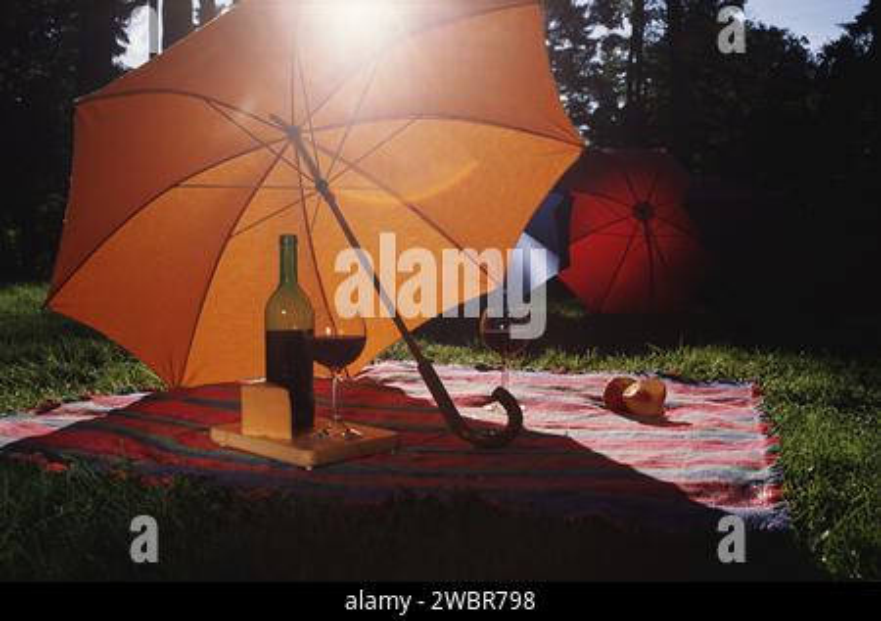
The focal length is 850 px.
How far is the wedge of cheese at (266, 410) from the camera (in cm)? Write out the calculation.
Edges: (266, 382), (266, 438)
True size ≈ 19.9 cm
Size in the image = 438 - 382 = 56 px
Distance = focal length · true size / size in the image = 850 · 19.9 / 56 = 302.1 cm
